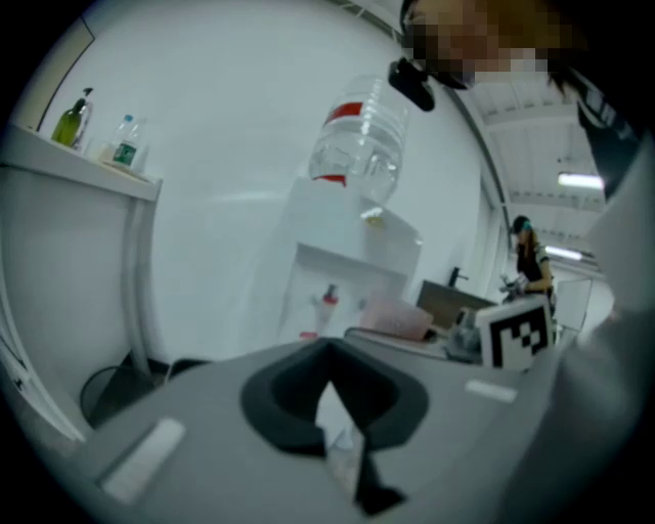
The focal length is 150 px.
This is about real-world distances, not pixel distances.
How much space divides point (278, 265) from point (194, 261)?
425 millimetres

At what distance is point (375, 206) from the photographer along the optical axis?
0.249 m

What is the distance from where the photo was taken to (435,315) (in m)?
0.849

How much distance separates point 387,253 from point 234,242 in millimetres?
465

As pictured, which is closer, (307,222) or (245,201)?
(307,222)

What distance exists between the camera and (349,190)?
0.743 feet

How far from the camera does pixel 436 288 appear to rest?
89.1 cm

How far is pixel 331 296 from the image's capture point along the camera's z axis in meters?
0.226

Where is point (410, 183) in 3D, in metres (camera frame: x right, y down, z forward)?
(0.480, -0.463, 0.797)

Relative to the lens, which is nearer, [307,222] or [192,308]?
[307,222]

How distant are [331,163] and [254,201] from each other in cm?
30.6

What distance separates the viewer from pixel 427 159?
33.62 inches

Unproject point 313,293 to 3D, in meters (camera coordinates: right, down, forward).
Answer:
(-0.029, 0.056, 0.270)

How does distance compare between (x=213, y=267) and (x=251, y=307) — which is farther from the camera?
(x=251, y=307)

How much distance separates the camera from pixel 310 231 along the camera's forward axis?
0.216 meters

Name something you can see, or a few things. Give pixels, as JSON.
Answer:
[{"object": "cup", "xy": [396, 319]}]

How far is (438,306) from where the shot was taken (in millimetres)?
845

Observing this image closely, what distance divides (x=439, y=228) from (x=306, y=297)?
46.84 inches
